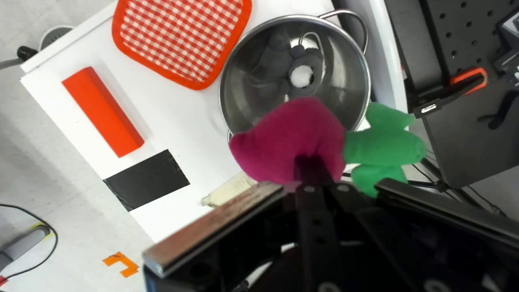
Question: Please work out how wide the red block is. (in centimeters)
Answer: ~3.2 cm

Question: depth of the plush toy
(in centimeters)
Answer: ~16.3 cm

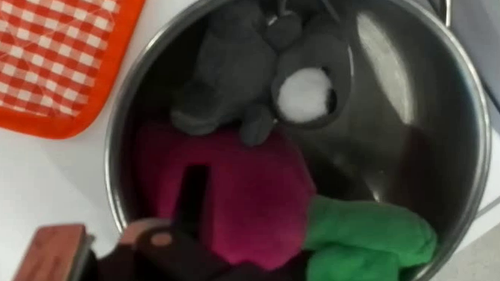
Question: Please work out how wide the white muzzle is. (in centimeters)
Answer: ~2.0 cm

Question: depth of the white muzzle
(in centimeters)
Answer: ~20.0 cm

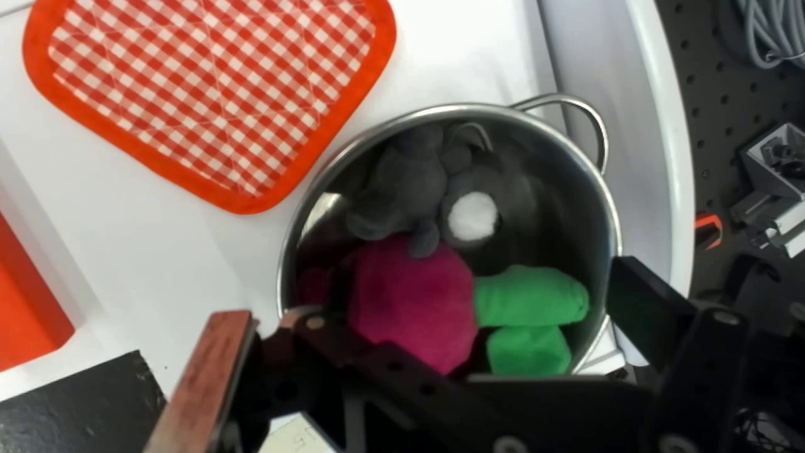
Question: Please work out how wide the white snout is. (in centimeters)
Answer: ~2.0 cm

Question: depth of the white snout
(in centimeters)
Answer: ~17.9 cm

